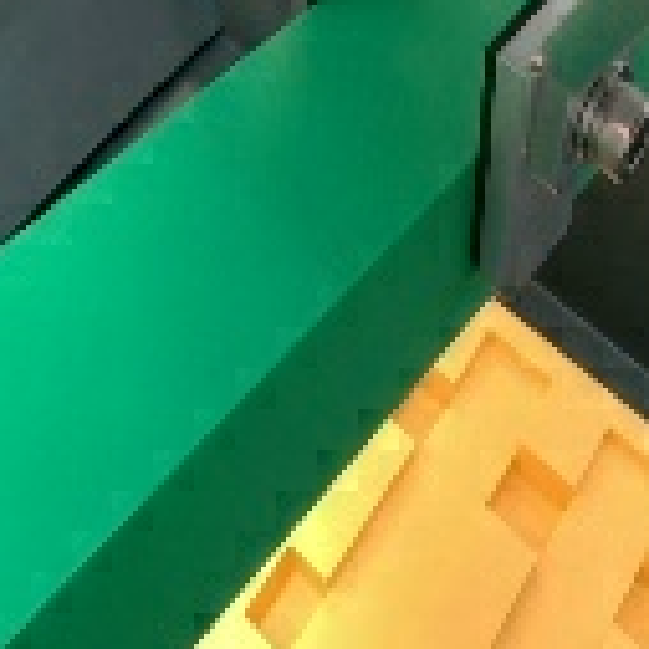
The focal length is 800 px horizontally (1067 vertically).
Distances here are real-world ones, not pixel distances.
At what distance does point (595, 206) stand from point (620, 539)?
5.73 inches

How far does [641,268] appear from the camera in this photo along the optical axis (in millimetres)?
441

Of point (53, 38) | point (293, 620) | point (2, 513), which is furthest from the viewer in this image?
point (53, 38)

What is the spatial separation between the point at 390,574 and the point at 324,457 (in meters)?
0.274

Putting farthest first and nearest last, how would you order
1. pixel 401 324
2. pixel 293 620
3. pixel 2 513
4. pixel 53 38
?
pixel 53 38, pixel 293 620, pixel 401 324, pixel 2 513

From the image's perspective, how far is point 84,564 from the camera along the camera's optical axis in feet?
0.288

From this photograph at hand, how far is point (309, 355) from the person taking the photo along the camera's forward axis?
0.105 metres

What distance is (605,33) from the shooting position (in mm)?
106

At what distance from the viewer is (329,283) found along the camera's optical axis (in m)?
0.106

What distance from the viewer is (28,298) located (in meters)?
0.104

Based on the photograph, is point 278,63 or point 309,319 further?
point 278,63

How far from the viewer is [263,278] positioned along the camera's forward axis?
10.6 cm

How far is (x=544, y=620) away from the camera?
0.367m

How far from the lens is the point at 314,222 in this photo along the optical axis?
11.1 cm

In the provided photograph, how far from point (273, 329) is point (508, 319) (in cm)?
34.4

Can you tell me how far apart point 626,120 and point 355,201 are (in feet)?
0.123

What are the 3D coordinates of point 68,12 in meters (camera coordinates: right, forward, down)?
(-0.174, 0.560, -0.161)

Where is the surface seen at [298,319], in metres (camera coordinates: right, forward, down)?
(-0.003, 0.103, 0.000)

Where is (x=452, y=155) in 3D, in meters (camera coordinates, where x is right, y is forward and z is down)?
(0.019, 0.117, -0.019)

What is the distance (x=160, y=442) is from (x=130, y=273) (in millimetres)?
20

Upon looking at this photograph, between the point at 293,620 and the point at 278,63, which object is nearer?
the point at 278,63

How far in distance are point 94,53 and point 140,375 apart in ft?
1.668

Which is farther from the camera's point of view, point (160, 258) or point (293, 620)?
point (293, 620)
